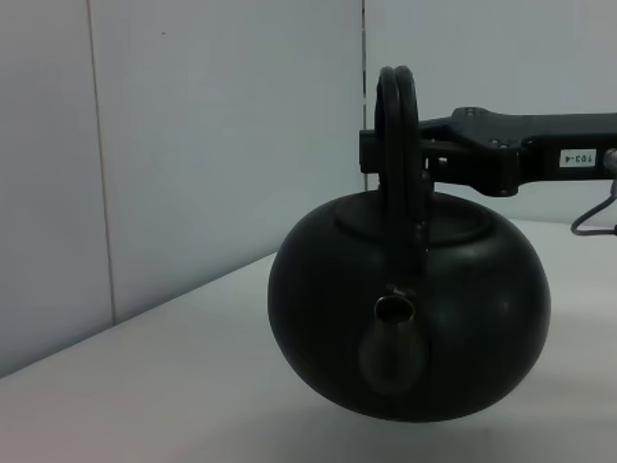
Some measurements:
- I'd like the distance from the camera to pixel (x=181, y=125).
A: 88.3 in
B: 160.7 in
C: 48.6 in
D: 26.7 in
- D
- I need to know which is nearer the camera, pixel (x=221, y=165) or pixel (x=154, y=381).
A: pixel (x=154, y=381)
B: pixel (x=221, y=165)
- A
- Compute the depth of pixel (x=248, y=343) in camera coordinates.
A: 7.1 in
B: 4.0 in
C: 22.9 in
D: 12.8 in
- C
